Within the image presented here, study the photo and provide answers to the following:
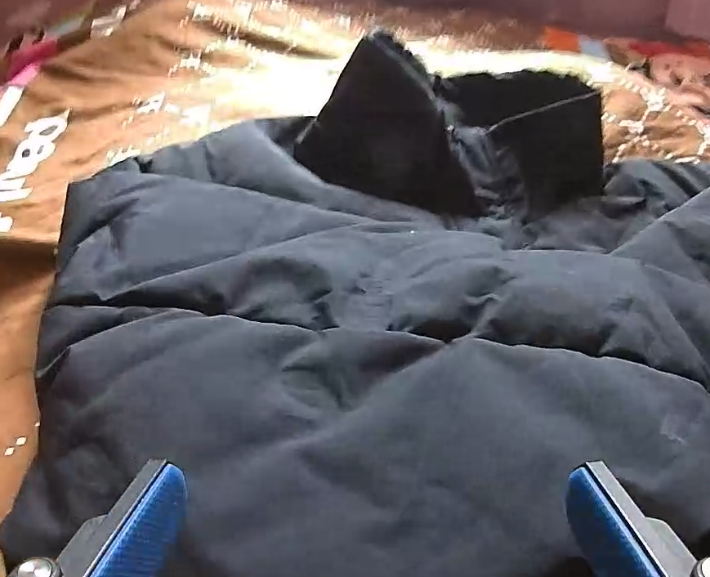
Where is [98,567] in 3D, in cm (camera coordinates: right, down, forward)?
(-4.4, 4.5, 6.7)

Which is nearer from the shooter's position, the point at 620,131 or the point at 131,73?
the point at 620,131

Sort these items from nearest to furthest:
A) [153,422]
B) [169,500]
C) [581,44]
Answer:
[169,500] → [153,422] → [581,44]

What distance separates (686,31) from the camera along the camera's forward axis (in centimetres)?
93.2

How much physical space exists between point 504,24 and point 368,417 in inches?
34.90

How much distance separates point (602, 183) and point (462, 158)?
126 millimetres

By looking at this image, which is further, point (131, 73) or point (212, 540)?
point (131, 73)

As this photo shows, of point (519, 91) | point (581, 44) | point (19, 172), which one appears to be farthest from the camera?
point (581, 44)

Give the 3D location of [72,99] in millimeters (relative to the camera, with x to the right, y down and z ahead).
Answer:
(-350, -240, 524)

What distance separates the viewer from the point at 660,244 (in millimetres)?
262

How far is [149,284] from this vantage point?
0.19 metres

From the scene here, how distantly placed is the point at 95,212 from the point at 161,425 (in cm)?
13.2

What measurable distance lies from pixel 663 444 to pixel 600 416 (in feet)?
0.09

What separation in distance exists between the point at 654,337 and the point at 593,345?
3.1 cm

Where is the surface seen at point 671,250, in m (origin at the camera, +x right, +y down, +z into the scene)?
(0.188, -0.026, 0.259)

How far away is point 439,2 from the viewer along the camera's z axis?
88.4 cm

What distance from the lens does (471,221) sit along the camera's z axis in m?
0.33

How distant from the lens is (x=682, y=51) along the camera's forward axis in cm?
90.4

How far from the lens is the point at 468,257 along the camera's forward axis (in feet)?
0.70

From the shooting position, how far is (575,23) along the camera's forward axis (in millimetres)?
964

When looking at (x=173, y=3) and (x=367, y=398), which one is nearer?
(x=367, y=398)

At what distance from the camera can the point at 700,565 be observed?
0.192 ft

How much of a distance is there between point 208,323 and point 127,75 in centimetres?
53.1
